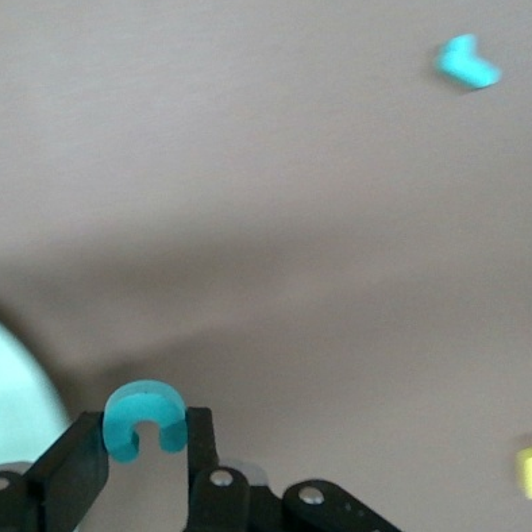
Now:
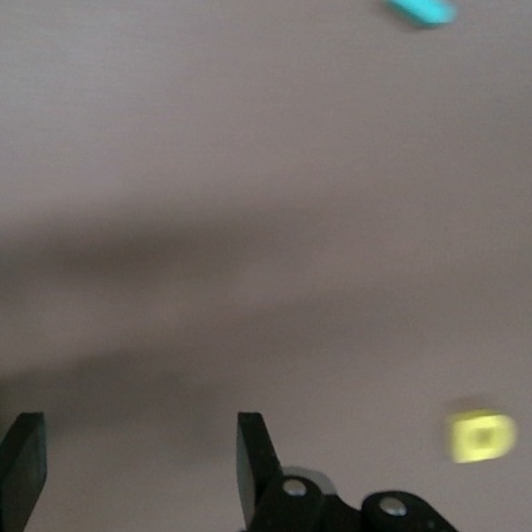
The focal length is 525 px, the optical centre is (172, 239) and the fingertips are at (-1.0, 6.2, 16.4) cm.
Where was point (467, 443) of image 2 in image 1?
out of view
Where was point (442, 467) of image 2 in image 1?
[514, 503]
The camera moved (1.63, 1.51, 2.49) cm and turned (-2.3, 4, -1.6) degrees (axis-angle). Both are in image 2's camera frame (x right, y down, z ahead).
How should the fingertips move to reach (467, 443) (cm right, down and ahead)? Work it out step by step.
Same point in image 1: out of view, so can't triangulate
Depth by eye ≈ 25.7 cm
Right of the camera ≈ 14.6 cm
Down from the camera ≈ 10.1 cm
Offset = (right, down, depth) − fingertips = (14.6, 10.1, 25.7) − (-1.0, 6.2, 16.4) = (15.6, 3.9, 9.3) cm
Between the fingers? no
